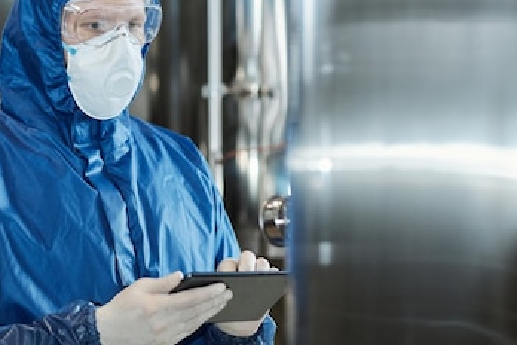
Q1. Please compute the straight-line distance between the tablet computer @ (x=244, y=292) and the protective suit hood @ (x=42, y=28).
A) 6 centimetres B) 24 centimetres C) 47 centimetres D) 12 centimetres
A1. C

